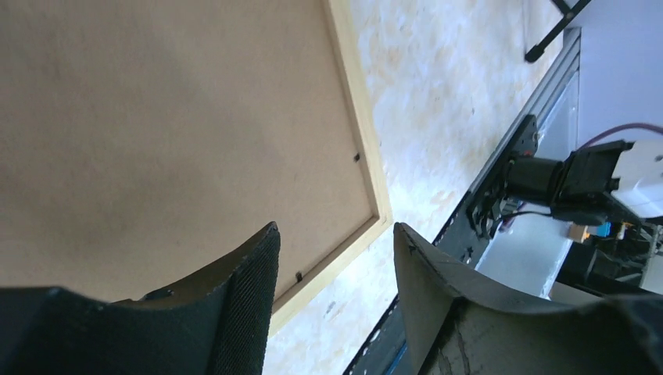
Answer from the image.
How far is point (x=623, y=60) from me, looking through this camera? 556 mm
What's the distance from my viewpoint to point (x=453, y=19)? 314 mm
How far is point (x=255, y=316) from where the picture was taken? 97 mm
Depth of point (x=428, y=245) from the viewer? 115 mm
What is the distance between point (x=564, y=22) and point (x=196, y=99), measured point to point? 435 mm
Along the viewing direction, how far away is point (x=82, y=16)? 134 mm
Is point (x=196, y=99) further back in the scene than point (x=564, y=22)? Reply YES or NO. NO
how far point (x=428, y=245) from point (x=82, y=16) 161 mm
